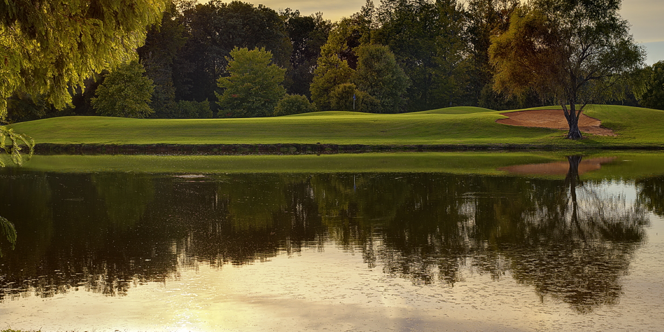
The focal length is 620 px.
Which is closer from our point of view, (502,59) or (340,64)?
(502,59)

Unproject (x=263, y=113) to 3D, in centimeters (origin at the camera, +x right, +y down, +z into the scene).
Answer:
(-772, -588, 6962)

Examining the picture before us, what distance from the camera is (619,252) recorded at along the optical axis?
10.0 meters

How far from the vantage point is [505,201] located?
15.7m

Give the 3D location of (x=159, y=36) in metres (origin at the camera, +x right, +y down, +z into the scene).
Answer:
(-21.09, -15.85, 75.66)

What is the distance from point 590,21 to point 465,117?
457 inches

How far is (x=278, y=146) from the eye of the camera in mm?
35835

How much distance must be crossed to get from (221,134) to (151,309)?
1349 inches

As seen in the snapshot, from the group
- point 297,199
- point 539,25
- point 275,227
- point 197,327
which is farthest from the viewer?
point 539,25

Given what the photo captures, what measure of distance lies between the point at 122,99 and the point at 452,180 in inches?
1954

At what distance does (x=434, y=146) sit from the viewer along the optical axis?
3574 cm

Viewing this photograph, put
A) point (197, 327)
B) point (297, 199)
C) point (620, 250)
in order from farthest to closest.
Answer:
point (297, 199) > point (620, 250) > point (197, 327)

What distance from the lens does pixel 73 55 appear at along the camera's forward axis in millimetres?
7483

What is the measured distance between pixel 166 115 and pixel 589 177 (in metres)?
61.1

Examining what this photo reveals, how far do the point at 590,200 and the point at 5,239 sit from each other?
13396 millimetres

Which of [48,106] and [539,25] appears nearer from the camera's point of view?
[48,106]

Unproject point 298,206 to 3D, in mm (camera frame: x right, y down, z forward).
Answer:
(-822, 1019, 15333)

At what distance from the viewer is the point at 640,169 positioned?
928 inches

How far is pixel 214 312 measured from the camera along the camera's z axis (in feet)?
23.7

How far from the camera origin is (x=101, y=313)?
7140 mm

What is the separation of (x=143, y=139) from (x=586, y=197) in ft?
97.5

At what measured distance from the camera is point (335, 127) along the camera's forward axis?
42815mm

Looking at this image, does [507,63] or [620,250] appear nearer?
[620,250]
